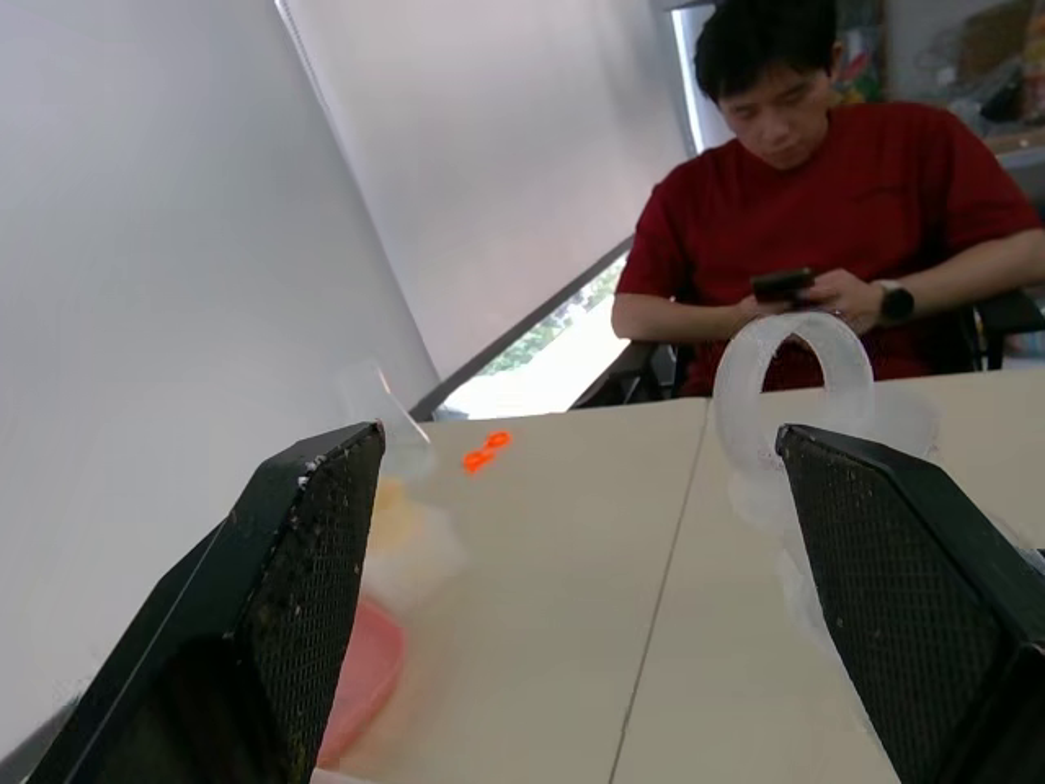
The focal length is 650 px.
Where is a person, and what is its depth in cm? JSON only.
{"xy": [817, 214], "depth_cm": 94.9}
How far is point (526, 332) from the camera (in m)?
1.230
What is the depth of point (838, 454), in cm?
8.5
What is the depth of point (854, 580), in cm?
8.0
